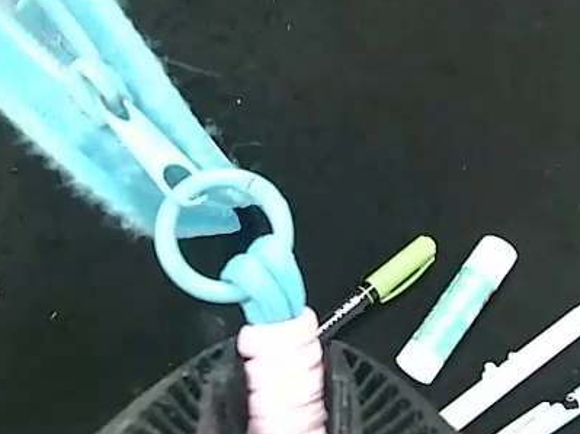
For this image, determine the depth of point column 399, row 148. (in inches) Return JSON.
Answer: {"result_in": 13.3}
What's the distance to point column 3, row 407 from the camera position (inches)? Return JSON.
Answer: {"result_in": 11.2}
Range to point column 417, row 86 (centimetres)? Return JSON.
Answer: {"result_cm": 34.9}
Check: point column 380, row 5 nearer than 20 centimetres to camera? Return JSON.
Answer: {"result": false}
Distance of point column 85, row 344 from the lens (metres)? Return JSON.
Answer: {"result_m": 0.296}
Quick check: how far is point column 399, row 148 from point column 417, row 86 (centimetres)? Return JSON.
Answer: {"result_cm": 3.7}
